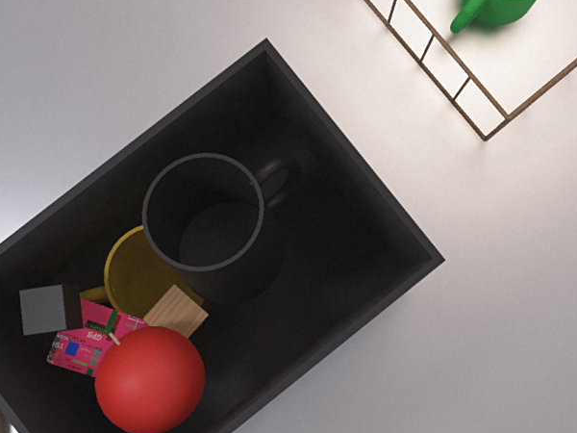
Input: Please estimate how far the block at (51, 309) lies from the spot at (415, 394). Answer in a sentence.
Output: Measured in 3D, the distance from the block at (51, 309) to the spot at (415, 394) is 0.340 m.
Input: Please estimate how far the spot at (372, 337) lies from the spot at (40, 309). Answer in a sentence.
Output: Measured in 3D, the distance from the spot at (372, 337) to the spot at (40, 309) is 0.307 m.
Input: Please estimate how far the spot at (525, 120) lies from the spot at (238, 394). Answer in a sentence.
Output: Measured in 3D, the distance from the spot at (525, 120) to the spot at (238, 394) is 0.355 m.
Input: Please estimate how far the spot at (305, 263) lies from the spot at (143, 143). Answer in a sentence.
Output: Measured in 3D, the distance from the spot at (305, 263) to the spot at (143, 143) is 0.255 m.
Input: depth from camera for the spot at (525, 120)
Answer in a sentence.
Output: The range from the camera to the spot at (525, 120) is 0.974 m.
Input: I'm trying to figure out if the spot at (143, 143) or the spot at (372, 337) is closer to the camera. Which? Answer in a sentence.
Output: When the spot at (143, 143) and the spot at (372, 337) are compared by distance to the camera, the closer is the spot at (143, 143).
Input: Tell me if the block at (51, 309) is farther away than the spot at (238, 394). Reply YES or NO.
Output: NO.
